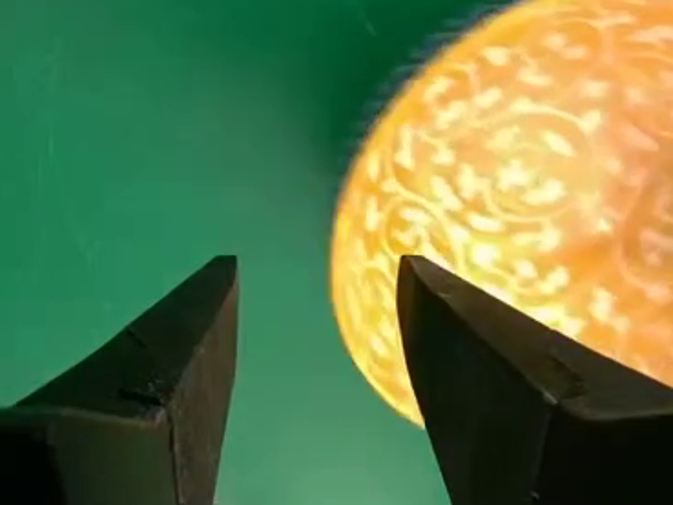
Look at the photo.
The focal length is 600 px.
State the lateral offset of the orange patterned bowl seen at (610, 159) with respect to the gripper tips.
Probably 75 mm to the right.

Do the fingers need to come up or go down in the wrist cam's view to aim at the orange patterned bowl seen at (610, 159)?
Needs to go up.

